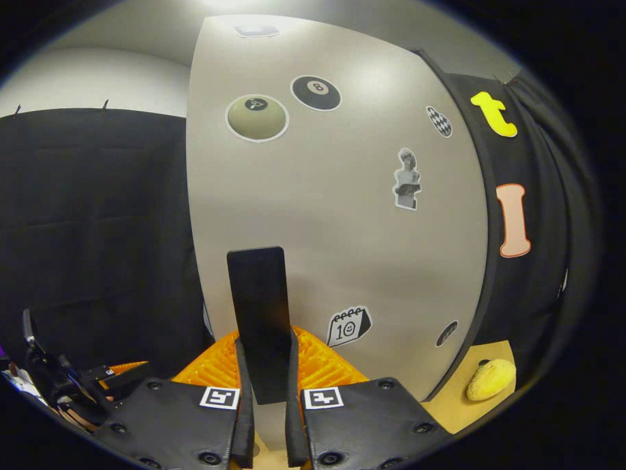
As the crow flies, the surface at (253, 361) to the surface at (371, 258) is five inches.
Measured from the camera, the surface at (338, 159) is six inches away.
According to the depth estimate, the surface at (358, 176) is seven inches from the camera.
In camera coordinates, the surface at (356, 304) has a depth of seven inches.
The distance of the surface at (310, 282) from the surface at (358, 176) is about four inches.
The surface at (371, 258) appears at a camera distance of seven inches.
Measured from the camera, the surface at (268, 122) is six inches away.
